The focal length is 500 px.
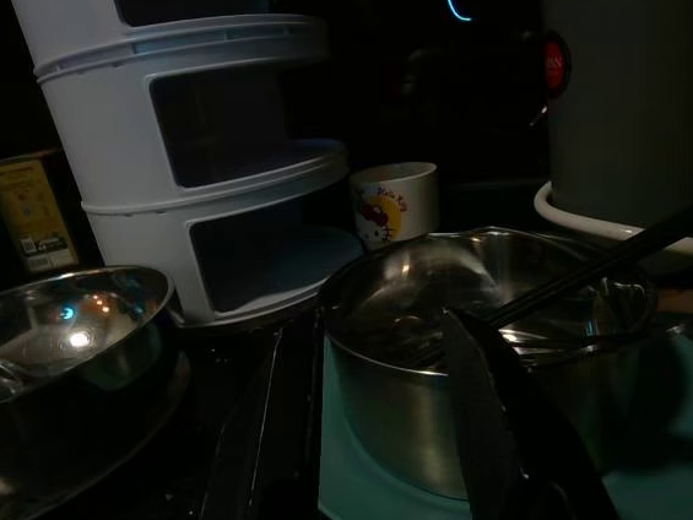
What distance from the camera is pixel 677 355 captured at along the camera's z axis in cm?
24.8

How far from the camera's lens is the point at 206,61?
0.324 meters

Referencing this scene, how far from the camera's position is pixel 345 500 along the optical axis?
203 millimetres

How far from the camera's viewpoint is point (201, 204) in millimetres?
350

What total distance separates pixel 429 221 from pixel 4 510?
1.220 ft

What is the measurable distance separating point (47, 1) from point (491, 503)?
389mm

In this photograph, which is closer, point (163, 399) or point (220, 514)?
point (220, 514)

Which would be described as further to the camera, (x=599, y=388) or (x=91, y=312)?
(x=91, y=312)

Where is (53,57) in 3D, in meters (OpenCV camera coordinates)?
(-0.204, -0.141, 0.338)

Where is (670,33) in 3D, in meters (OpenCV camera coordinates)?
(0.200, -0.140, 0.305)

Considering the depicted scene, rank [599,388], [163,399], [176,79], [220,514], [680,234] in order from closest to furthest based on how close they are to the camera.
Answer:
[220,514] < [599,388] < [680,234] < [163,399] < [176,79]

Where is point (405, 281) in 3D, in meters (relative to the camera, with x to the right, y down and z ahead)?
(0.034, 0.012, 0.292)

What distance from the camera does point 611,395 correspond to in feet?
0.628

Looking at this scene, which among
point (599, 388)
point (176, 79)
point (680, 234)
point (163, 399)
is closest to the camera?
point (599, 388)

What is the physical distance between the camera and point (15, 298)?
0.329 metres

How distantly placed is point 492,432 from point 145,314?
28.3 centimetres

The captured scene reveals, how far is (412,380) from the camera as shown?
0.184 metres

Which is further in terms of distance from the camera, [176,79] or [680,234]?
[176,79]

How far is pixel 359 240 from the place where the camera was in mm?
503

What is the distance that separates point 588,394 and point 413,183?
0.290 meters

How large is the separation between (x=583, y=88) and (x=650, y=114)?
0.046 m

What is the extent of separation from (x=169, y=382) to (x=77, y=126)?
203 millimetres

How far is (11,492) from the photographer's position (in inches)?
8.58
